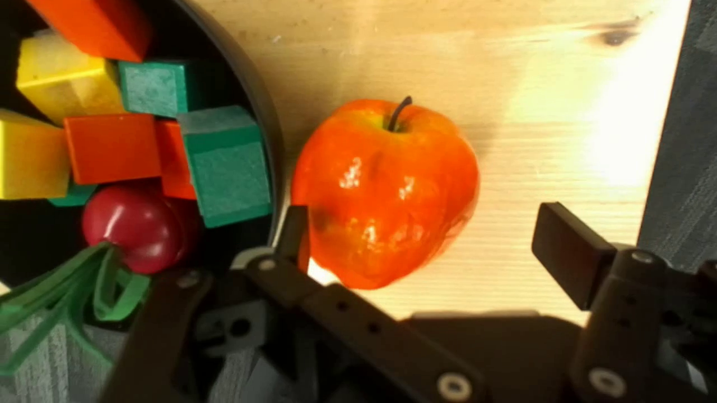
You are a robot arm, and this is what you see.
Relative to the camera, the bowl sits at a depth of 187 mm.
The width across the apple toy works out to 81 mm.
Seen from the camera, of the toys and the apple toy the further one is the toys.
